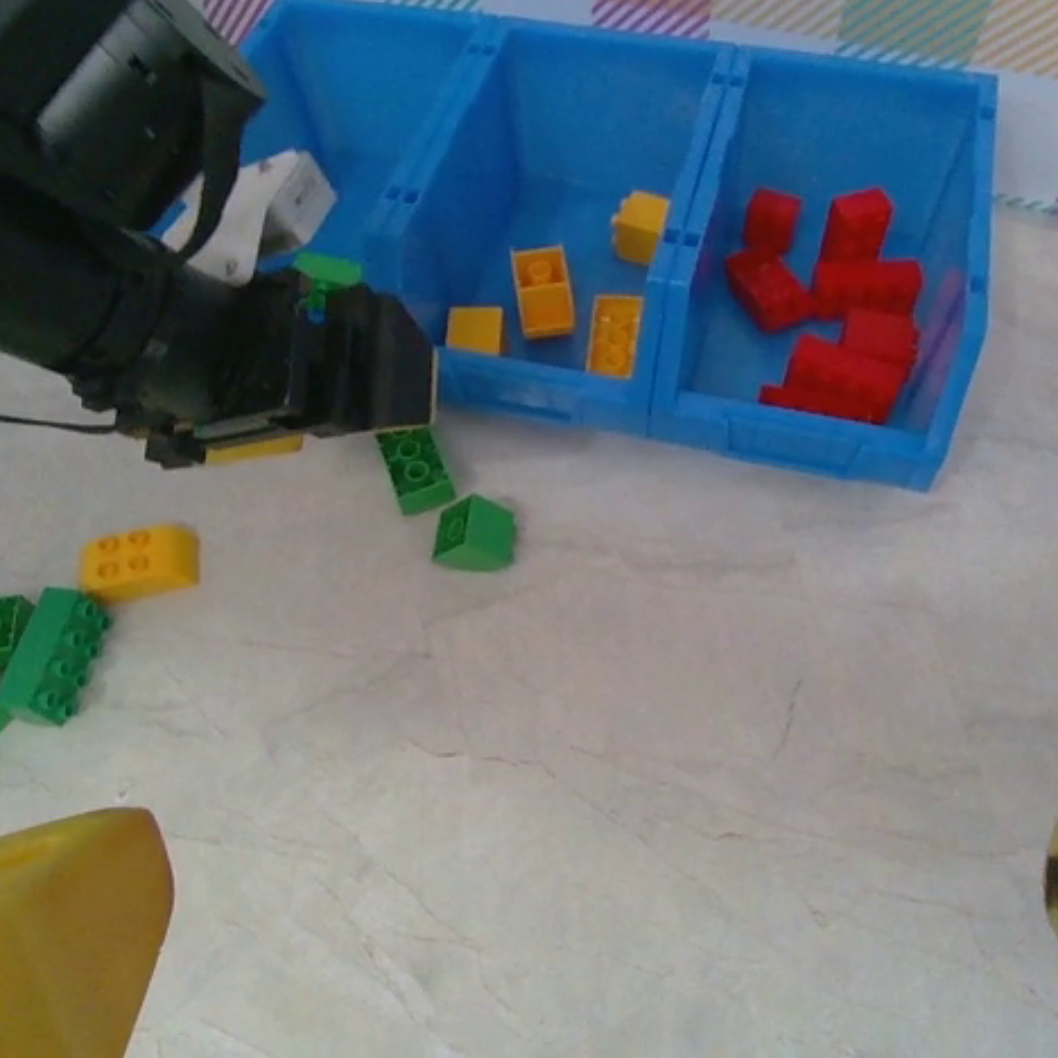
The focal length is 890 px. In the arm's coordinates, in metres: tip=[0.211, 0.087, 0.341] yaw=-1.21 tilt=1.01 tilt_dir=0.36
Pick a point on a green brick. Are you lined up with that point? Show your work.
Green brick: pixel (46, 674)
Where the gripper would land if it went straight down: (602, 1012)
Gap right in the picture ~ -0.272 m
Gap up in the picture ~ 0.144 m
Picture right, in the arm's axes = (cos(yaw), sin(yaw)) = (cos(-1.21), sin(-1.21)) = (0.353, -0.936)
Picture up, in the arm's axes = (-sin(yaw), cos(yaw)) = (0.936, 0.353)
Move = gap right * picture right + gap up * picture up = -0.272 * (0.353, -0.936) + 0.144 * (0.936, 0.353) = (0.039, 0.305) m
Goal = tip + move = (0.211, 0.087) + (0.039, 0.305) = (0.250, 0.392) m
Length of the move = sqrt(0.039**2 + 0.305**2) = 0.307 m
Lined up (within 0.02 m)? 0.307 >= 0.02, so no
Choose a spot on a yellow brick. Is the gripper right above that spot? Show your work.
Yellow brick: pixel (141, 561)
Where the gripper would land if it went straight down: (602, 1012)
Gap right in the picture ~ -0.243 m
Gap up in the picture ~ 0.210 m
Picture right, in the arm's axes = (cos(yaw), sin(yaw)) = (cos(-1.21), sin(-1.21)) = (0.353, -0.936)
Picture up, in the arm's axes = (-sin(yaw), cos(yaw)) = (0.936, 0.353)
Move = gap right * picture right + gap up * picture up = -0.243 * (0.353, -0.936) + 0.210 * (0.936, 0.353) = (0.111, 0.302) m
Goal = tip + move = (0.211, 0.087) + (0.111, 0.302) = (0.322, 0.389) m
Length of the move = sqrt(0.111**2 + 0.302**2) = 0.322 m
Lined up (within 0.02 m)? 0.322 >= 0.02, so no
